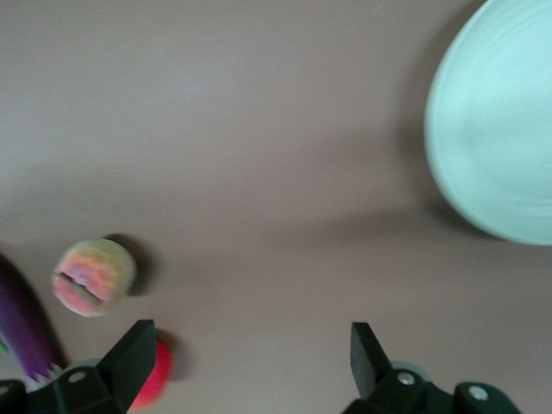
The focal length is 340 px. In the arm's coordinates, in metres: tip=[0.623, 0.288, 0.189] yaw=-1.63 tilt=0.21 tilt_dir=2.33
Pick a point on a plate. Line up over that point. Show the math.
Plate: pixel (489, 101)
Going straight down, the gripper lands at: (292, 217)
Gap right in the picture: about 0.169 m
Gap up in the picture: about 0.111 m
Picture right, in the arm's axes = (cos(yaw), sin(yaw)) = (cos(-1.63), sin(-1.63)) = (-0.059, -0.998)
Picture up, in the arm's axes = (-sin(yaw), cos(yaw)) = (0.998, -0.059)
Move = gap right * picture right + gap up * picture up = 0.169 * (-0.059, -0.998) + 0.111 * (0.998, -0.059) = (0.101, -0.175) m
Target = tip + move = (0.623, 0.288) + (0.101, -0.175) = (0.724, 0.113) m
Distance to move = sqrt(0.101^2 + (-0.175)^2) = 0.202 m
Already lined up (within 0.02 m)? 0.202 >= 0.02, so no
